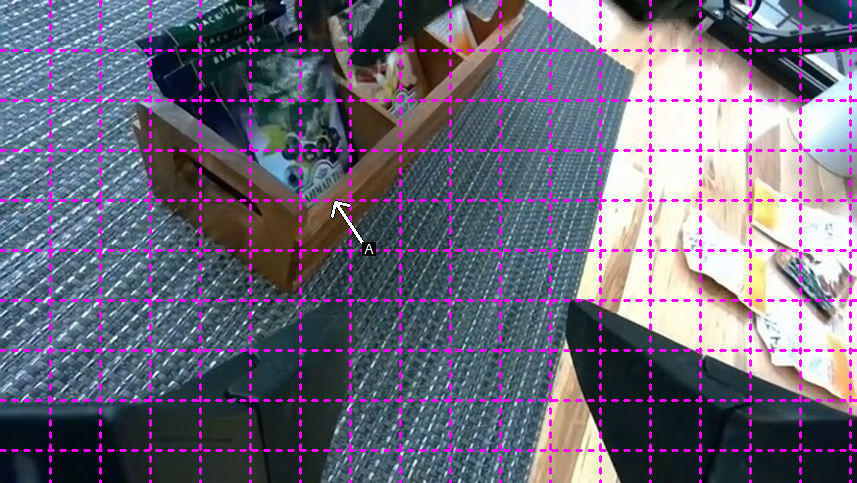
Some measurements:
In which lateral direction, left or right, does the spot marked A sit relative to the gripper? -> left
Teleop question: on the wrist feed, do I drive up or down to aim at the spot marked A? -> up
